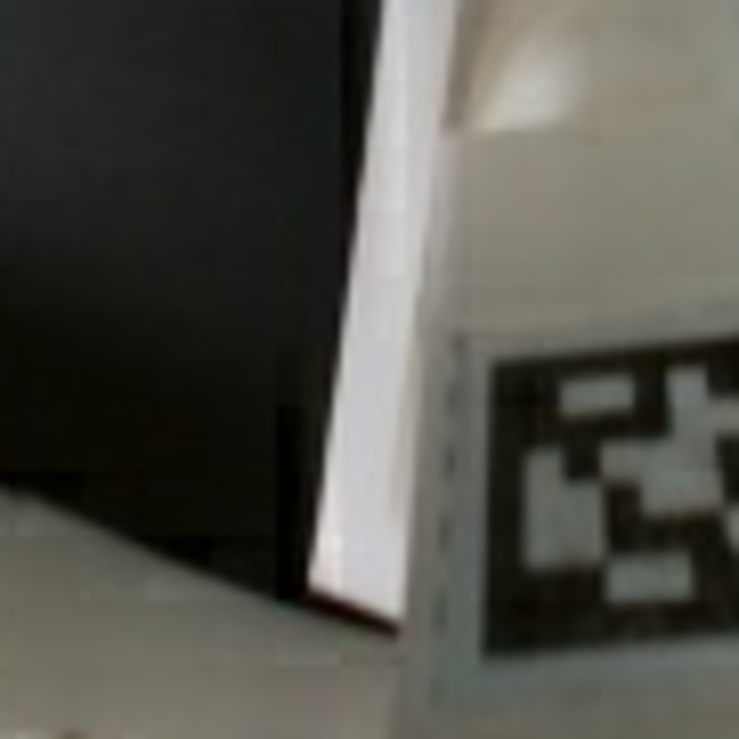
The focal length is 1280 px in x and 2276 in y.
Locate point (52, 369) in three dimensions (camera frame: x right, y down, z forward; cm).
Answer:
(-3.9, 0.0, 16.9)

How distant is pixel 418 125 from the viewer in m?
0.121

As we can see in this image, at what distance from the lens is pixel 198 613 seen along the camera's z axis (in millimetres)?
172

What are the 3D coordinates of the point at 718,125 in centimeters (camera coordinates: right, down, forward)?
(3.0, -1.2, 10.6)

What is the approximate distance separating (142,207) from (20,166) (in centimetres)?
1.5

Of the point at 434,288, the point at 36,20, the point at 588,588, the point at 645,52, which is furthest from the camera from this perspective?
the point at 36,20

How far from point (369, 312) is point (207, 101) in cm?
3.7

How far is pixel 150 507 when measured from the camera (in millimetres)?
173

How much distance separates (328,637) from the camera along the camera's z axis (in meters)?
0.174

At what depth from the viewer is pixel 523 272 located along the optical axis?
0.321 feet

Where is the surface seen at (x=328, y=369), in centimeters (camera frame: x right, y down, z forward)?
(-0.5, 0.0, 16.3)

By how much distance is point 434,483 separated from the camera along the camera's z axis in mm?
84

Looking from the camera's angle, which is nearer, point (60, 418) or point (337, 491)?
point (337, 491)

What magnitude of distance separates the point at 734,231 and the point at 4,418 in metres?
0.106

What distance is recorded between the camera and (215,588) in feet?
0.573

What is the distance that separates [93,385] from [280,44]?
3.7cm

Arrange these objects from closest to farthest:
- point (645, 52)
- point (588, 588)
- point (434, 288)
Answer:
point (588, 588)
point (434, 288)
point (645, 52)

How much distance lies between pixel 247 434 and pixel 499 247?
7.2cm

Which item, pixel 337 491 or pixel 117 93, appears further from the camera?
pixel 117 93

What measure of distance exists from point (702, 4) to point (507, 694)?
77mm

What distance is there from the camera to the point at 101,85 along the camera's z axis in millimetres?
157

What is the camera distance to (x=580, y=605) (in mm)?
75

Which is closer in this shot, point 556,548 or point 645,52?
point 556,548
